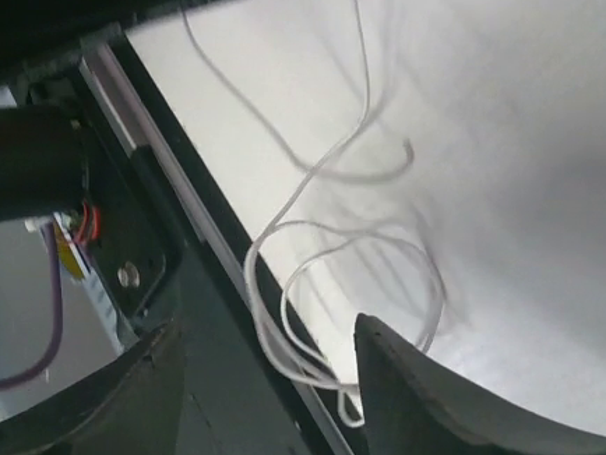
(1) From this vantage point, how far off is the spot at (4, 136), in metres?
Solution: 0.273 metres.
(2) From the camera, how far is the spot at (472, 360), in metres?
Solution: 0.175 metres.
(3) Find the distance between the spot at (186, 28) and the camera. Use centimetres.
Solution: 24.4 centimetres.
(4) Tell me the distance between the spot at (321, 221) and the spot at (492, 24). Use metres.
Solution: 0.089 metres.
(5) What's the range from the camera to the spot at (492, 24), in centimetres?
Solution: 15.3 centimetres.
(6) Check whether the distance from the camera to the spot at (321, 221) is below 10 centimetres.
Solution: No.
